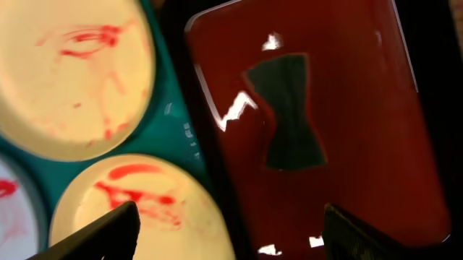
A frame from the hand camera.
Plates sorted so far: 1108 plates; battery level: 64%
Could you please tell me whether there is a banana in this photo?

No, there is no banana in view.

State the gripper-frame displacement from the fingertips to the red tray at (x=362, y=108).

11.1 cm to the right, 0.5 cm up and 11.4 cm forward from the fingertips.

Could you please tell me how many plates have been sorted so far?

1108 plates

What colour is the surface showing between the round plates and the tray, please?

Dark green or teal.

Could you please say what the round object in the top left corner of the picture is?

It is a pale, cream-coloured plate with red markings on it.

